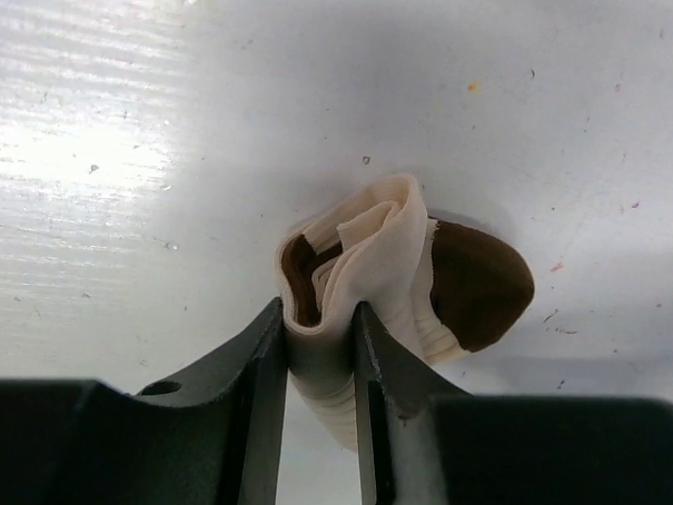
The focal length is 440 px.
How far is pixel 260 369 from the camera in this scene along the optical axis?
8.9 cm

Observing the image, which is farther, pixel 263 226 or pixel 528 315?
pixel 528 315

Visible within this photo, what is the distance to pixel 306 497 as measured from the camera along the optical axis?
0.236 meters

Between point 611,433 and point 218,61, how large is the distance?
0.133 metres

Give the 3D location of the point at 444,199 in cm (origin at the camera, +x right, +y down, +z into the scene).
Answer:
(4.1, -2.0, 16.7)

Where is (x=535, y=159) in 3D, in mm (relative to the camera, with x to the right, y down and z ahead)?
(76, -36, 166)

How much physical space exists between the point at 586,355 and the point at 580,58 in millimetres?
151

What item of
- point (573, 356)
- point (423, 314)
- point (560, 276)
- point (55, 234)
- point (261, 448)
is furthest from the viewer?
point (573, 356)

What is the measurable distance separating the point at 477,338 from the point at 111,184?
0.146 metres

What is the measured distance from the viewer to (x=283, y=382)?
0.412 feet

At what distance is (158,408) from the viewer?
0.042m

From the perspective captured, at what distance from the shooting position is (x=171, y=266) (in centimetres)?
15.8

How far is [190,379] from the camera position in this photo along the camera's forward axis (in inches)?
3.10

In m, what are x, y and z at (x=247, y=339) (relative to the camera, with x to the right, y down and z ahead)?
(-0.021, 0.021, 0.104)

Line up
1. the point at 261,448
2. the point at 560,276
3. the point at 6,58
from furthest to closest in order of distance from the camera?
the point at 560,276, the point at 6,58, the point at 261,448

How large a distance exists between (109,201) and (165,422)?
0.390 feet

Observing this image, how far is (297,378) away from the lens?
0.143m

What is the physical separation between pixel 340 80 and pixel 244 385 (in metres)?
0.101

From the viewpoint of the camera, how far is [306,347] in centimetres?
13.2

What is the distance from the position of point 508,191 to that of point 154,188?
0.131 metres

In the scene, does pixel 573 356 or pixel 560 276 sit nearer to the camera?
pixel 560 276

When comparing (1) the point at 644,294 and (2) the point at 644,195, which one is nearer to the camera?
(2) the point at 644,195

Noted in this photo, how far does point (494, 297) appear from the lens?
0.549ft
